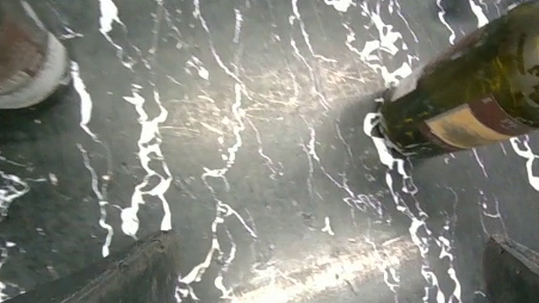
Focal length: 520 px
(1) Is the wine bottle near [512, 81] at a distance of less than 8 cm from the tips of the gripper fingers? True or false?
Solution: False.
